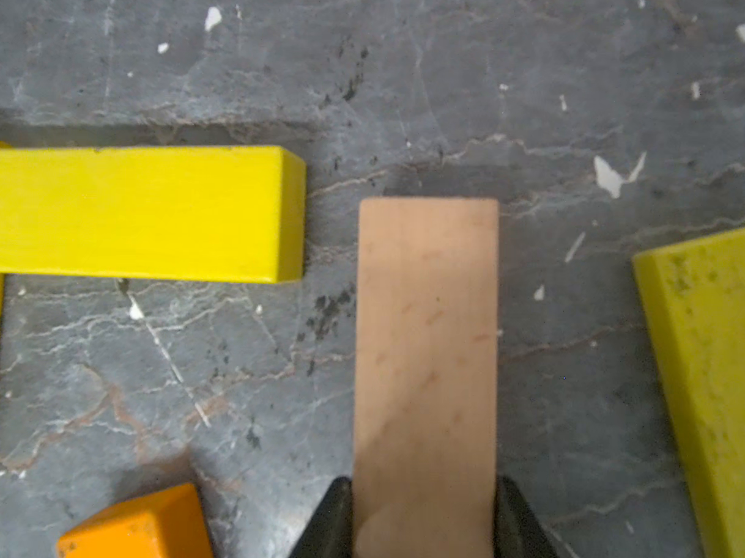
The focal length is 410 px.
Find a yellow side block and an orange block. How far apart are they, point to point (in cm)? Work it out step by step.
Yellow side block: at (104, 212), depth ~ 9.8 cm
Orange block: at (137, 556), depth ~ 9.4 cm
Offset across the image ~ 7.5 cm
Depth offset = 9.8 - 9.4 = 0.4 cm
Straight-line distance = sqrt(offset across the image**2 + depth offset**2) = sqrt(7.5**2 + 0.4**2) = 7.5 cm
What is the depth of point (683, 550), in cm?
9.1
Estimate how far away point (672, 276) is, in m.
0.080
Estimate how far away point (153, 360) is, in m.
0.110
